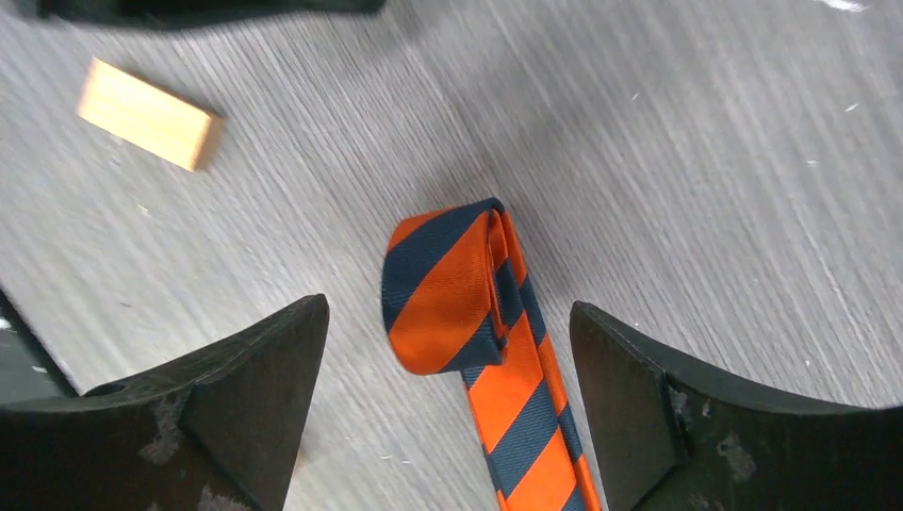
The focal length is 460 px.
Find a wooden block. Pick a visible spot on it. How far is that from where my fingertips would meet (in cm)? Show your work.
Where the fingertips would meet: pixel (444, 309), depth ≈ 14.9 cm
Wooden block: pixel (167, 127), depth ≈ 18.7 cm
Ahead = object depth - fingertip depth = 18.7 - 14.9 = 3.8 cm
Right of the fingertips ≈ -11.4 cm
Down from the fingertips ≈ -7.0 cm
Distance = sqrt(ahead^2 + right^2 + down^2) = sqrt(3.8^2 + (-11.4)^2 + (-7.0)^2) = 13.9 cm
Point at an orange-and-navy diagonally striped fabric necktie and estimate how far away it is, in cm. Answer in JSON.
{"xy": [462, 318], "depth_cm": 14.6}
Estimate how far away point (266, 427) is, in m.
0.104
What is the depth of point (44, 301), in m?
0.219
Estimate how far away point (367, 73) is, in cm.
19.1
